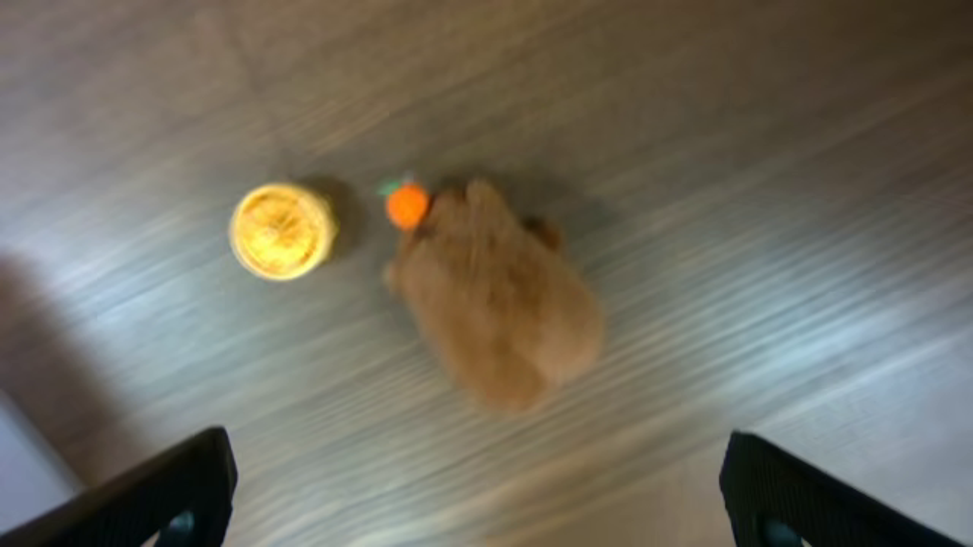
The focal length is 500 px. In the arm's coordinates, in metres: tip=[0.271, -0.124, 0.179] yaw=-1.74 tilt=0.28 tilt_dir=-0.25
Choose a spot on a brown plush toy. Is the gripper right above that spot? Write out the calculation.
Brown plush toy: pixel (502, 303)
Where the gripper would land: (476, 311)
Offset right in the picture ~ 0.011 m
Offset up in the picture ~ 0.004 m
Picture right, in the arm's axes = (cos(yaw), sin(yaw)) = (cos(-1.74), sin(-1.74)) = (-0.168, -0.986)
Picture up, in the arm's axes = (-sin(yaw), cos(yaw)) = (0.986, -0.168)
Move = offset right * picture right + offset up * picture up = 0.011 * (-0.168, -0.986) + 0.004 * (0.986, -0.168) = (0.002, -0.012) m
Target = tip + move = (0.271, -0.124) + (0.002, -0.012) = (0.273, -0.136) m
Distance to move = sqrt(0.002**2 + (-0.012)**2) = 0.012 m
Lined up (within 0.02 m)? 0.012 < 0.02, so yes
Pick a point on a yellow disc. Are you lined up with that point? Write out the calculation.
Yellow disc: pixel (282, 225)
Where the gripper would land: (476, 311)
Offset right in the picture ~ -0.104 m
Offset up in the picture ~ 0.033 m
Picture right, in the arm's axes = (cos(yaw), sin(yaw)) = (cos(-1.74), sin(-1.74)) = (-0.168, -0.986)
Picture up, in the arm's axes = (-sin(yaw), cos(yaw)) = (0.986, -0.168)
Move = offset right * picture right + offset up * picture up = -0.104 * (-0.168, -0.986) + 0.033 * (0.986, -0.168) = (0.050, 0.097) m
Target = tip + move = (0.271, -0.124) + (0.050, 0.097) = (0.321, -0.027) m
Distance to move = sqrt(0.050**2 + 0.097**2) = 0.109 m
Lined up (within 0.02 m)? 0.109 >= 0.02, so no
